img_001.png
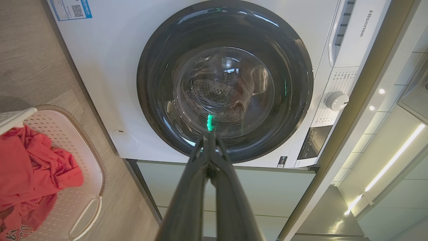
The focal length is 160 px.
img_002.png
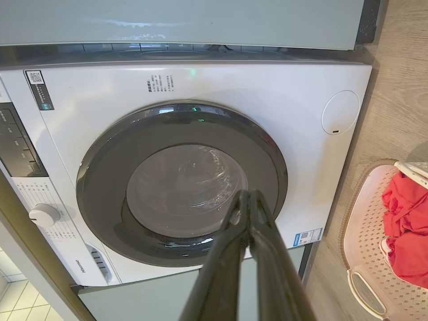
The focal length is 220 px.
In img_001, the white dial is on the right.
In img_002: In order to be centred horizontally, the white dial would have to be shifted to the right.
